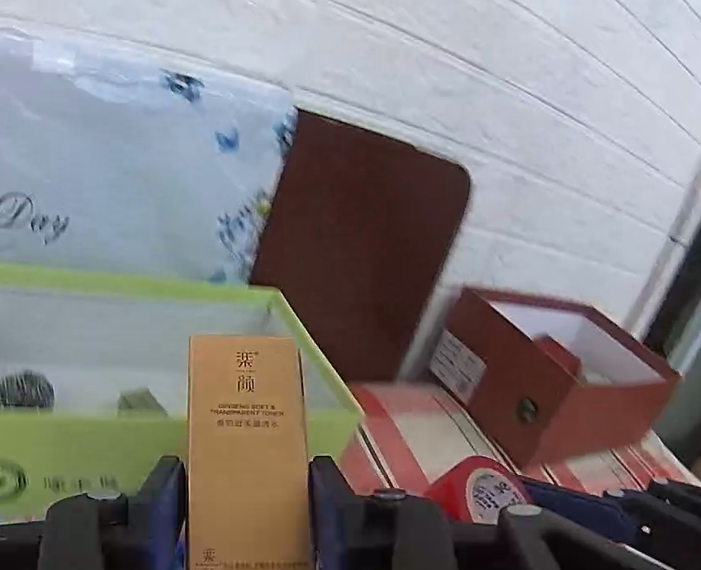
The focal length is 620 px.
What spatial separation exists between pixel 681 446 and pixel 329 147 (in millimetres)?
1367

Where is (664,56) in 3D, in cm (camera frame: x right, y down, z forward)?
(41.3, -29.2, 67.8)

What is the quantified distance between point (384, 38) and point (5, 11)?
11.63 inches

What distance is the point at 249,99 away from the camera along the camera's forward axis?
0.432m

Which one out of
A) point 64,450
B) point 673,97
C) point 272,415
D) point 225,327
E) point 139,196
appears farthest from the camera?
point 673,97

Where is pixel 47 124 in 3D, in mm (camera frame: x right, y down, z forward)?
(-195, -109, 358)

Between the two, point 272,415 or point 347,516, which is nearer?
point 347,516

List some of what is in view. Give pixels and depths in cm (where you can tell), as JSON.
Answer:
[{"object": "red tape roll", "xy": [474, 489]}, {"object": "tall golden carton", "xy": [246, 464], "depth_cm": 13.8}, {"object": "brown open box", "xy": [552, 388], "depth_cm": 55.0}, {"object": "open green box", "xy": [123, 422], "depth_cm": 30.3}]

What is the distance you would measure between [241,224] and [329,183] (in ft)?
0.265

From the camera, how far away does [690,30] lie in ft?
2.251

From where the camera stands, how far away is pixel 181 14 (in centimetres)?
39.2

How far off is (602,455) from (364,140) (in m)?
0.460

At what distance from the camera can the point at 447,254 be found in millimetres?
604

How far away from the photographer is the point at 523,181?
2.123ft

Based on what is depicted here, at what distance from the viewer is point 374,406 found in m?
0.570

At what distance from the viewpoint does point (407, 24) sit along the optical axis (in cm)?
48.6

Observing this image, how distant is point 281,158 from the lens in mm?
463

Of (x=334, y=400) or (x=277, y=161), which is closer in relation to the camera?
(x=334, y=400)
